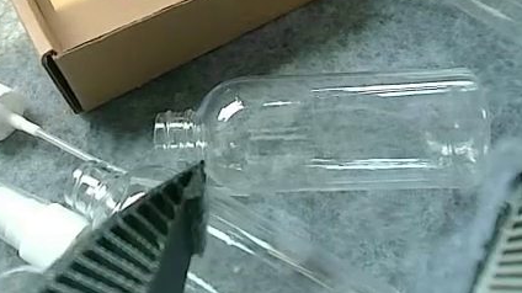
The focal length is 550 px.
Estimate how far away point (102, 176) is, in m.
0.22
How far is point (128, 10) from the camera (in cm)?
26.2
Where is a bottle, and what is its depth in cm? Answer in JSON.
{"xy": [366, 131], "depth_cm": 21.9}
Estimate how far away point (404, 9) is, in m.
0.25
